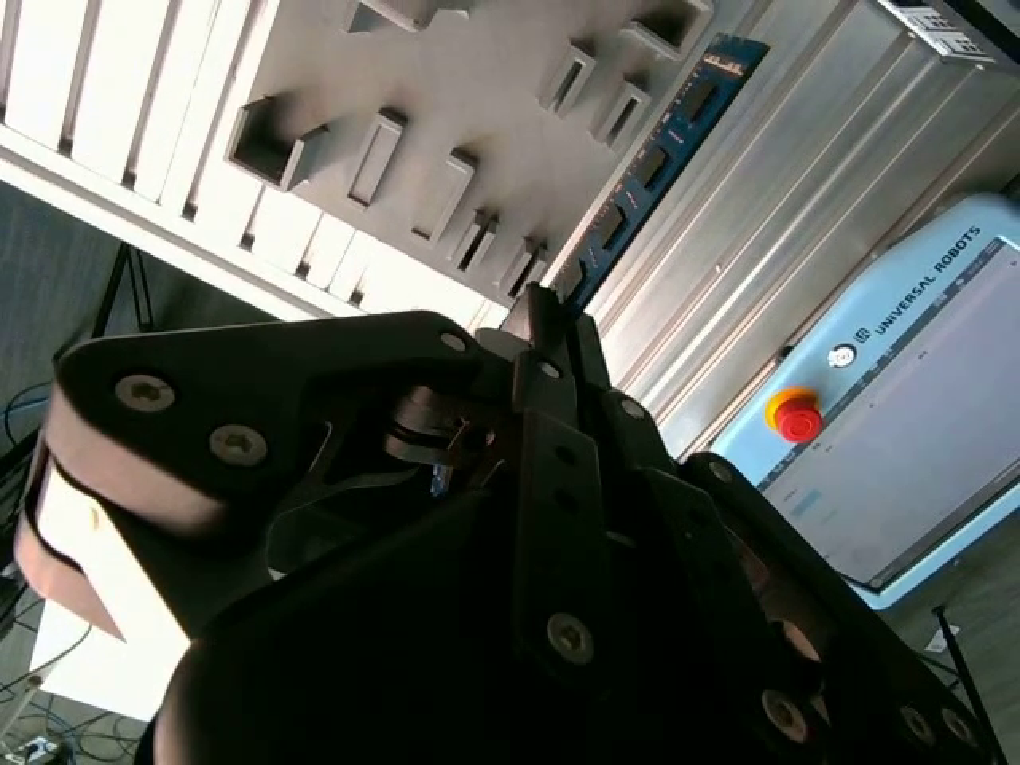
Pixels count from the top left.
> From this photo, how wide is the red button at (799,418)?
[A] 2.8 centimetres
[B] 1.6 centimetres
[A]
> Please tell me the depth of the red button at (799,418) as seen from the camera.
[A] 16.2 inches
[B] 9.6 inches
[A]
